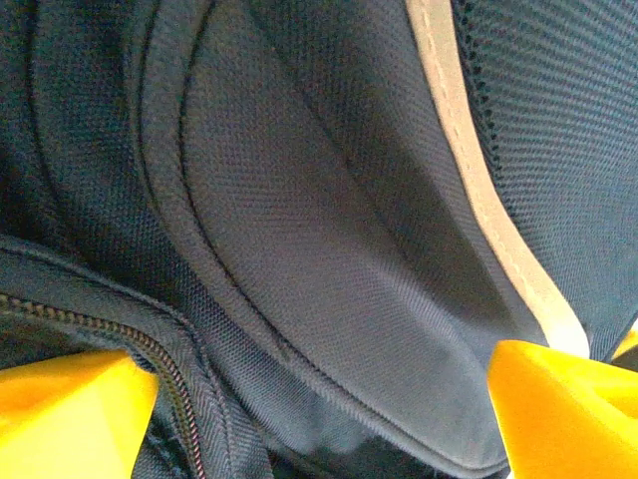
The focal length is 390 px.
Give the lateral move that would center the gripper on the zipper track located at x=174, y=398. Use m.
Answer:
0.034 left
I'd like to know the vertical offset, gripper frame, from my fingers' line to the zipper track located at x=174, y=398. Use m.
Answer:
0.003 down
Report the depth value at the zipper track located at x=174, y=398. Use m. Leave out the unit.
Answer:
0.089
